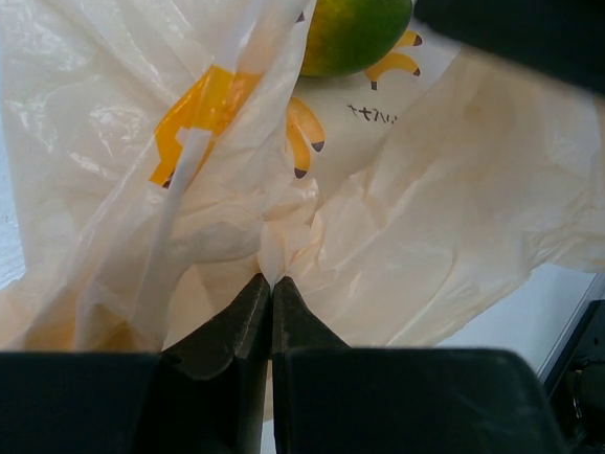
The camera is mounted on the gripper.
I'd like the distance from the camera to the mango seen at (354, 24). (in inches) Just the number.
8
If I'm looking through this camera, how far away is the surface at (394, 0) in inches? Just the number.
8
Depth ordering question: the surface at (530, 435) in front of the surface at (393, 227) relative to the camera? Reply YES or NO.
YES.
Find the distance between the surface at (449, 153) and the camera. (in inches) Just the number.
10
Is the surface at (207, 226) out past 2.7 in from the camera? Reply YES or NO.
YES.
